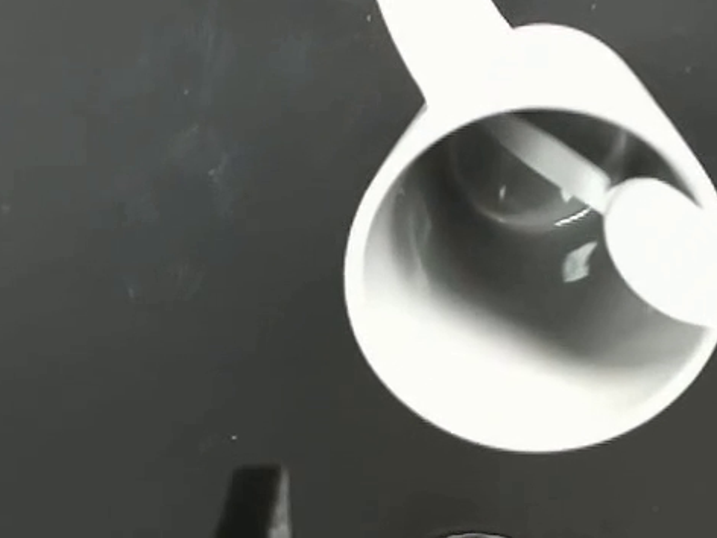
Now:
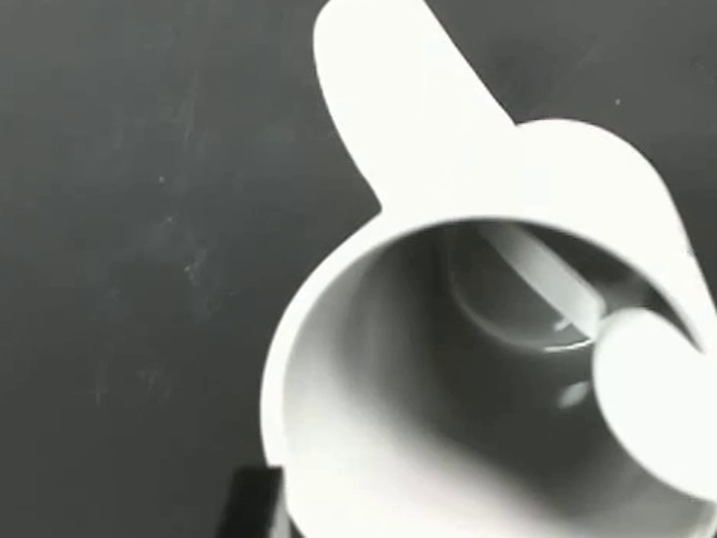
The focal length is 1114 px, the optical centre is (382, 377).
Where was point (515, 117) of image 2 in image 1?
[511, 22]
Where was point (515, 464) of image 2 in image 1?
[526, 322]
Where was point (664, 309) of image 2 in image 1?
[666, 174]
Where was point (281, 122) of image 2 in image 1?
[296, 35]
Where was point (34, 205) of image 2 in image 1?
[68, 121]
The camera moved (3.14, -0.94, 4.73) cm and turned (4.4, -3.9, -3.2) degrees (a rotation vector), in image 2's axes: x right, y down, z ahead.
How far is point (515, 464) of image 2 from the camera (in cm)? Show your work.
Match in image 1: (526, 322)
Lens distortion: small
Corrected for the turn = (526, 322) rotated by (-4.4, 3.9, 3.2) degrees = (604, 418)
Parallax in x = 604 − 515 = 89 px
Pixels from centre = 604 − 382 = 222 px
Depth = (focal length × move right − pixels from centre × move ahead) / parallax = (1114 × 3.14 − 222 × 4.73) / 89 = (3497.96 − 1050.06) / 89 = 2447.9 / 89 = 27.5 cm
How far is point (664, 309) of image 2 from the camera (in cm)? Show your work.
Match in image 1: (666, 174)
Lens distortion: small
Corrected for the turn = (666, 174) rotated by (-4.4, 3.9, 3.2) degrees = (754, 277)
Parallax in x = 754 − 664 = 90 px
Pixels from centre = 754 − 382 = 372 px
Depth = (focal length × move right − pixels from centre × move ahead) / parallax = (1114 × 3.14 − 372 × 4.73) / 90 = (3497.96 − 1759.56) / 90 = 1738.4 / 90 = 19.3 cm
